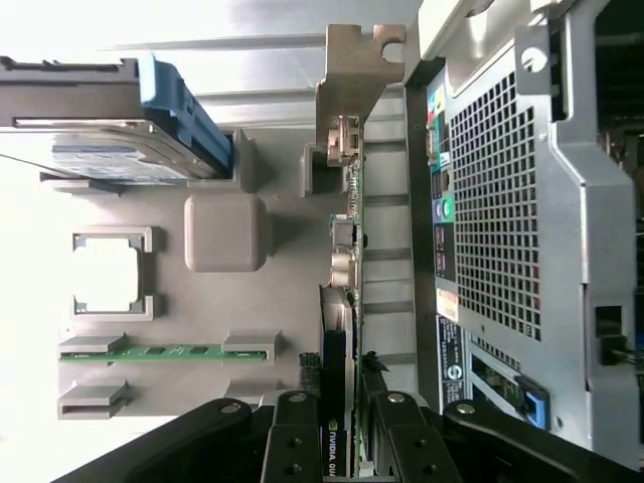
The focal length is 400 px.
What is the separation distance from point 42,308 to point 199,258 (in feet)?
0.710

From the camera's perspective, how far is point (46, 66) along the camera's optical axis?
13.3 centimetres

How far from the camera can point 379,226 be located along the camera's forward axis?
292mm

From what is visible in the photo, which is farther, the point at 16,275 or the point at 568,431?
the point at 16,275

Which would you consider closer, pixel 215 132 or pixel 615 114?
pixel 215 132

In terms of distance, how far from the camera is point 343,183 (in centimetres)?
26.4

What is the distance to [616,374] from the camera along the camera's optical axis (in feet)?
0.418

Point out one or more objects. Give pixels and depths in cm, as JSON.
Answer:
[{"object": "gpu", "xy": [336, 347], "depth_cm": 13.5}]

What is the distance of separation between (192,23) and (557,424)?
323 mm

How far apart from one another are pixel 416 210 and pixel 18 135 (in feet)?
0.727

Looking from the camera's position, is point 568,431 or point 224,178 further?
point 224,178

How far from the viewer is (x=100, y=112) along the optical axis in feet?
0.436

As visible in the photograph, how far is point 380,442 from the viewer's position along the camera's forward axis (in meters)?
0.094

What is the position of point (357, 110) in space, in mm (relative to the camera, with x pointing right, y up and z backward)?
(13, 48, -138)

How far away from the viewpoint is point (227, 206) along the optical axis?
5.72 inches

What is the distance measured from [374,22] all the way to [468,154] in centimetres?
14.2

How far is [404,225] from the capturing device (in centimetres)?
29.1

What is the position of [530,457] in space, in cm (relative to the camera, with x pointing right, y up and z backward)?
(4.4, -4.4, -8.2)
